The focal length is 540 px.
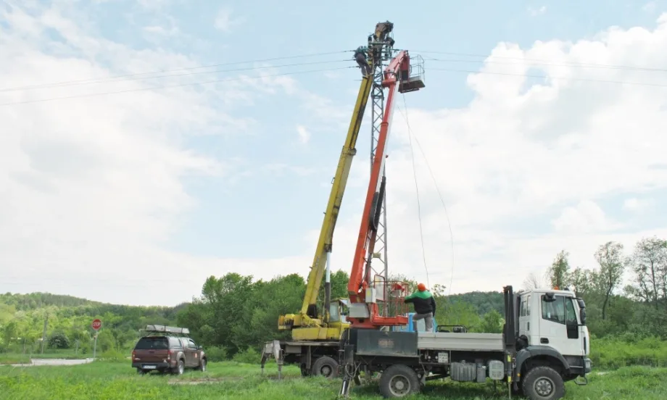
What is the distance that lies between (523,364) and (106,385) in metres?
9.91

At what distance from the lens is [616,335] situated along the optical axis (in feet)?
147

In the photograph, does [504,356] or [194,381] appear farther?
[194,381]

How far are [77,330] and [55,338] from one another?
11.7ft

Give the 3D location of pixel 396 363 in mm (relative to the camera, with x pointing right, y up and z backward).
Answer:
(1582, -4125, -13742)

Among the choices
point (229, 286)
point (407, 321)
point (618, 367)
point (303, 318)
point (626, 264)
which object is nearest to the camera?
point (407, 321)

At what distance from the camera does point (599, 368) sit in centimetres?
3123

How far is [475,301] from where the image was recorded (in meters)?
46.1

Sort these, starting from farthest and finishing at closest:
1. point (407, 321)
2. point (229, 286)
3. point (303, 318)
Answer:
point (229, 286) → point (303, 318) → point (407, 321)

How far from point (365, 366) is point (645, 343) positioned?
30980 mm

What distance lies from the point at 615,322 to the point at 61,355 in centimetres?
5156

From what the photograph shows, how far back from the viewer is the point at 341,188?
65.7 ft

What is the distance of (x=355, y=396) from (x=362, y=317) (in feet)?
9.27

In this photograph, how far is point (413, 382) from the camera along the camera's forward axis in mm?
13406

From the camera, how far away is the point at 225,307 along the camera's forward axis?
6469cm

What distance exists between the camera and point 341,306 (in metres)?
19.5

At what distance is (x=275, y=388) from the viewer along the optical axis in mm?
13422

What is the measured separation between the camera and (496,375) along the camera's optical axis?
13.0 metres

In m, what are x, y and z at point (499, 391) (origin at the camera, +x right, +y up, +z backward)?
(4.47, -5.17, -14.68)

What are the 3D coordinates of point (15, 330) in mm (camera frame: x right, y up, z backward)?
(-36135, -14874, -61906)

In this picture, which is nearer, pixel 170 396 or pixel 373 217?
pixel 170 396

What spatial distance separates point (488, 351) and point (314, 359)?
757 cm

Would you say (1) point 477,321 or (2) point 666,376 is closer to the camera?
(2) point 666,376
